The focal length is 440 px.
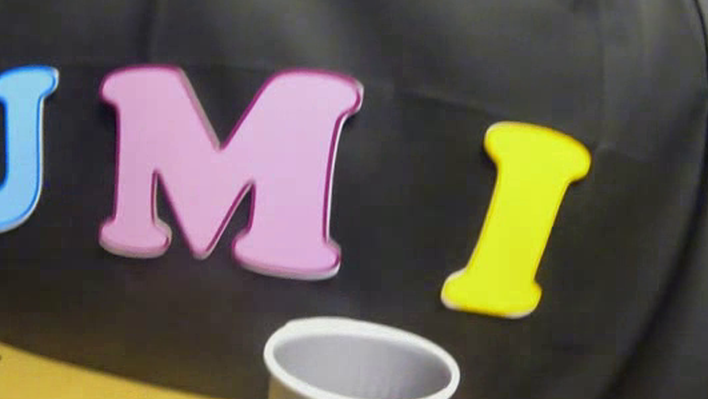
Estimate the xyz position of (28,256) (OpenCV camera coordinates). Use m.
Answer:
(-0.530, 0.088, 0.547)

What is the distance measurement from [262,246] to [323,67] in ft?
0.948

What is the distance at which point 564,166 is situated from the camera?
1.893 feet

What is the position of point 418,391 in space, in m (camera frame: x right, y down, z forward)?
(0.091, 0.265, 0.482)

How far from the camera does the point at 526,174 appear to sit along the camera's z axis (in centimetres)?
57.6

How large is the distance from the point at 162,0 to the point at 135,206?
352 millimetres

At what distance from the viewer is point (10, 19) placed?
461 mm

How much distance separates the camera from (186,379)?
1.985ft

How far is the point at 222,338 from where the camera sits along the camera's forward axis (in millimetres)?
594

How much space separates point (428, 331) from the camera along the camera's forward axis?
60.9cm

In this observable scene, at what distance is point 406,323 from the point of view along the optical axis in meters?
0.605

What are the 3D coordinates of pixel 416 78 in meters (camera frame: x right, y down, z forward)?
(0.090, -0.185, 0.552)

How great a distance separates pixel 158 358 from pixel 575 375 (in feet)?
2.410

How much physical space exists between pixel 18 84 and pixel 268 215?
18.40 inches

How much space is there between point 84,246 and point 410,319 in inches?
20.29

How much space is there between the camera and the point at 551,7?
54.9 centimetres

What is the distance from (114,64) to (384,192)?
1.421 ft

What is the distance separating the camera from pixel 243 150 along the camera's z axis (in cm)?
54.9
